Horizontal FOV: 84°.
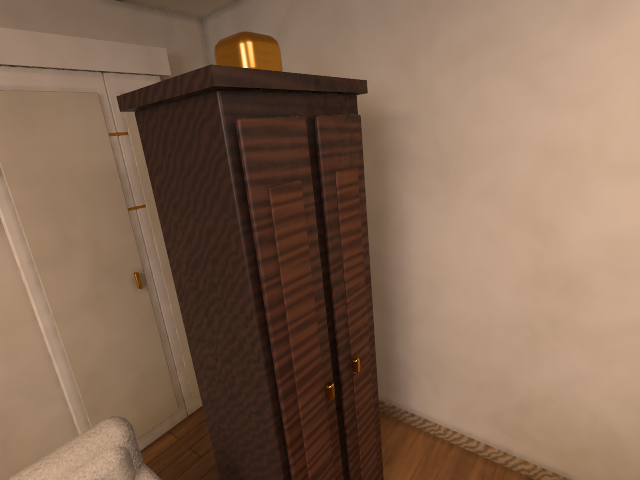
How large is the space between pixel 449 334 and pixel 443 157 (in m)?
1.07

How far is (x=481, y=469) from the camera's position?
2.18 meters

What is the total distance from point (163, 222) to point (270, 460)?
97.8cm

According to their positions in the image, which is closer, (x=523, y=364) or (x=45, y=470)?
(x=45, y=470)

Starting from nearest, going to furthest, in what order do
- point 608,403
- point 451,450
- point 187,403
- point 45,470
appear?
point 45,470
point 608,403
point 451,450
point 187,403

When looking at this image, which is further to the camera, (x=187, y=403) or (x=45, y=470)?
(x=187, y=403)

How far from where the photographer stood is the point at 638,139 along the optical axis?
1.42 meters

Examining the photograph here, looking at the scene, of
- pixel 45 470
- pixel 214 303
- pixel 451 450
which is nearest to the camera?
pixel 214 303

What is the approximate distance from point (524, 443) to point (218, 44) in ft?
8.48

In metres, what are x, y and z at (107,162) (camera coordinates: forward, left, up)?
(2.194, 1.312, 0.478)

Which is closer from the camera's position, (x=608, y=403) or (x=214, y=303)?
(x=214, y=303)

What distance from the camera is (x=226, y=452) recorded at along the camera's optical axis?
5.120 ft

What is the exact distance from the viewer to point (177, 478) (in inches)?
91.69

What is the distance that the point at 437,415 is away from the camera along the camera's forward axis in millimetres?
2419

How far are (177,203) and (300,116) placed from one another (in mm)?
514

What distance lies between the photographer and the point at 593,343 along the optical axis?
1.72 m

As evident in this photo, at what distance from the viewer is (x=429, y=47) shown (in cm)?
179.8

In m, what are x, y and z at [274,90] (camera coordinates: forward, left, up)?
(1.094, 0.140, 0.460)

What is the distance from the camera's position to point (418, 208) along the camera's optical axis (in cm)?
207.9

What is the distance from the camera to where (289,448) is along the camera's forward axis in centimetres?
129.0

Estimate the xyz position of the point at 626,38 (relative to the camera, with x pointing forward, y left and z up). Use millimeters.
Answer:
(1363, -1176, 773)

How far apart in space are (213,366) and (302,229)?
676 mm

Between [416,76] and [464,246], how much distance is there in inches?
37.45
